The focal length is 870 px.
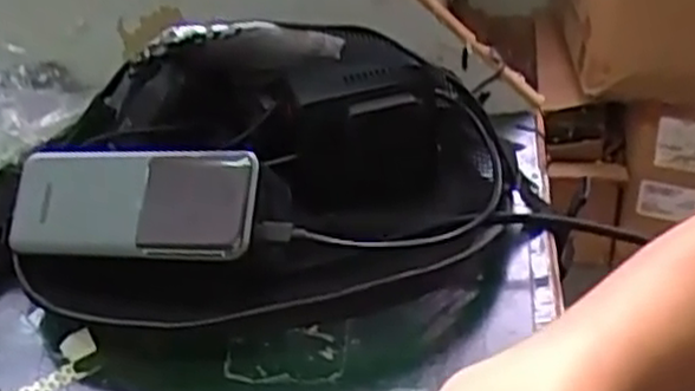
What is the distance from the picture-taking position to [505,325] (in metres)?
0.41

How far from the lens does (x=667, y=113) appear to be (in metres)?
1.42

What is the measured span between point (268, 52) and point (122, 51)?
150mm

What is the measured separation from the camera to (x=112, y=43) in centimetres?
58.7

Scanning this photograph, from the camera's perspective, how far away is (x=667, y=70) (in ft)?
4.43

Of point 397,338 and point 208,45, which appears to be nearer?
point 397,338

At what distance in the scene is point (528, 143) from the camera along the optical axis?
54.7 centimetres

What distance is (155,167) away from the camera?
432 mm

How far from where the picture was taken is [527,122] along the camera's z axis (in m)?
0.57

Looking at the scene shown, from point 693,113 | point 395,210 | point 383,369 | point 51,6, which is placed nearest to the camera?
point 383,369

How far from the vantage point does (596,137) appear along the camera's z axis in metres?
1.57

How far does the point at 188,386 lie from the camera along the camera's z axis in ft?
1.30

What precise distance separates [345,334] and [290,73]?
0.16 meters

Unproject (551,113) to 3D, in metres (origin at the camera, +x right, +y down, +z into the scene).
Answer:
(0.363, -0.145, 1.552)

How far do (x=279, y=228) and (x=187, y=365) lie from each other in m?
0.08

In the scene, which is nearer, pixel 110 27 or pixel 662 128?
pixel 110 27

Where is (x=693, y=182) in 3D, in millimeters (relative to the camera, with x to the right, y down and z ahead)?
(593, -22, 1494)

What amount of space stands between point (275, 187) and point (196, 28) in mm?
91

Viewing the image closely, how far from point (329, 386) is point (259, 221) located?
8.5 cm

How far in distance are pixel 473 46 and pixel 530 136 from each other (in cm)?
6.9

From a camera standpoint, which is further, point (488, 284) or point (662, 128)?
point (662, 128)

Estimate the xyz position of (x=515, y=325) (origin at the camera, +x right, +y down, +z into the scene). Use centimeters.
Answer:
(7.9, 6.1, 40.8)

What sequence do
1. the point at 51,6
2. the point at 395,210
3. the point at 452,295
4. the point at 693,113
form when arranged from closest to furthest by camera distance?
the point at 452,295, the point at 395,210, the point at 51,6, the point at 693,113
